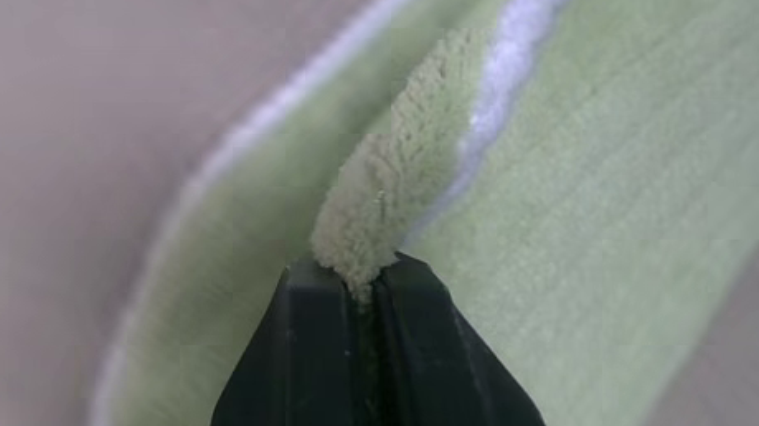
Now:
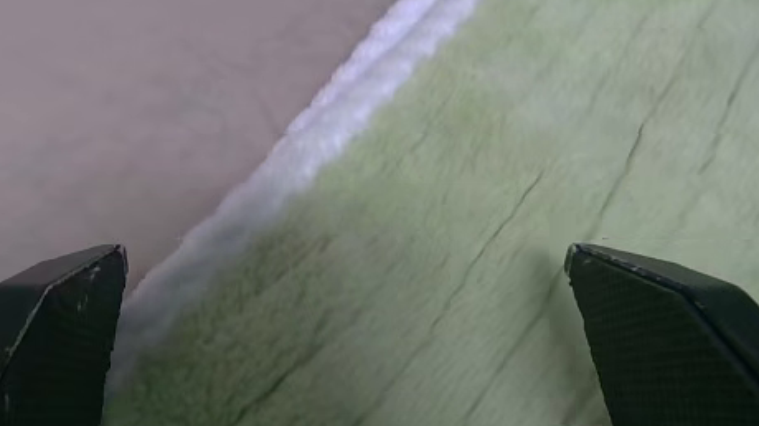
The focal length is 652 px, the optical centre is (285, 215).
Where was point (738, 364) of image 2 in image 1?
on the gripper
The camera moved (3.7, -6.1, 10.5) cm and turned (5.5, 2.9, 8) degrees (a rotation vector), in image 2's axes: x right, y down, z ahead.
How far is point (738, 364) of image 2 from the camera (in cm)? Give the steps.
In image 1: it moves with the camera, so can't triangulate
Estimated depth ≈ 6.5 cm
